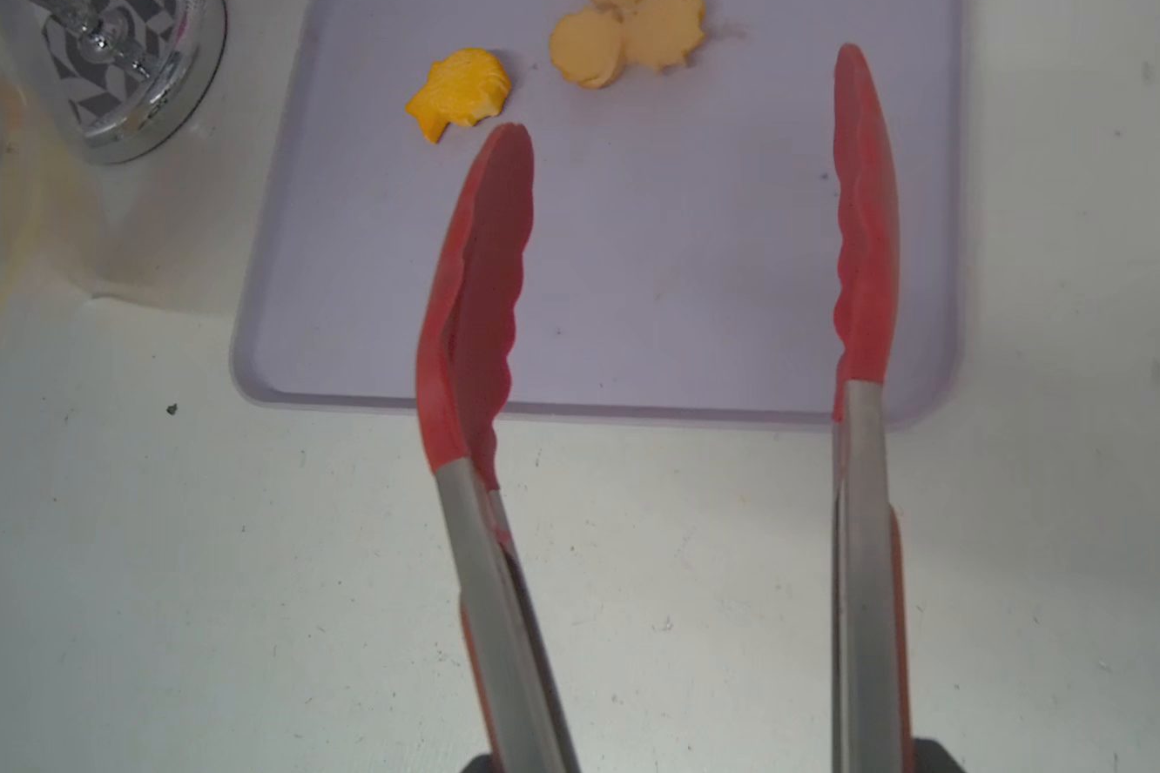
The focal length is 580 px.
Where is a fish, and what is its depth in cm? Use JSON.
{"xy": [459, 91], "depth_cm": 31.6}
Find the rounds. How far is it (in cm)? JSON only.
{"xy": [630, 27], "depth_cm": 30.0}
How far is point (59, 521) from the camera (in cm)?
33.6
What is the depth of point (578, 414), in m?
0.275
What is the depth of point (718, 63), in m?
0.293
